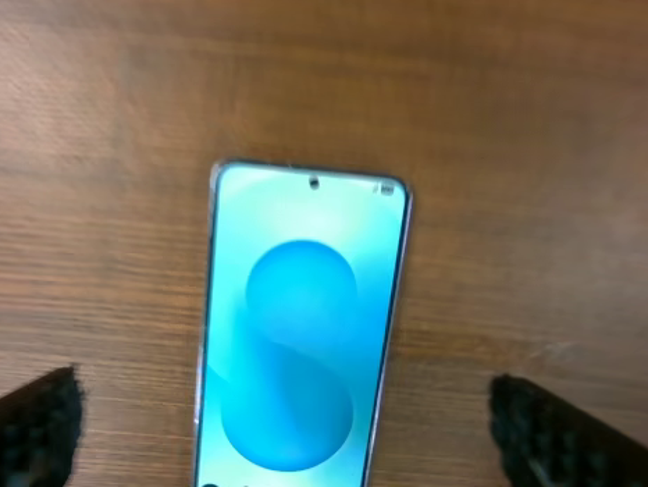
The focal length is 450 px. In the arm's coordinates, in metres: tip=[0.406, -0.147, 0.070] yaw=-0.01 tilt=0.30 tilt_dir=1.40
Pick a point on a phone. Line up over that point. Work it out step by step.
Phone: pixel (310, 223)
Going straight down, the gripper lands at: (284, 298)
Gap right in the image ≈ 0.009 m
Gap up in the image ≈ 0.028 m
Image right, in the arm's axes = (cos(yaw), sin(yaw)) = (cos(-0.01), sin(-0.01)) = (1.000, -0.010)
Image up, in the arm's axes = (-sin(yaw), cos(yaw)) = (0.010, 1.000)
Move = gap right × image right + gap up × image up = 0.009 × (1.000, -0.010) + 0.028 × (0.010, 1.000) = (0.009, 0.028) m
Target = tip + move = (0.406, -0.147) + (0.009, 0.028) = (0.415, -0.119) m
Length of the move = √(0.009² + 0.028²) = 0.029 m
Lined up before the move (within 0.02 m)? 0.029 ≥ 0.02, so no
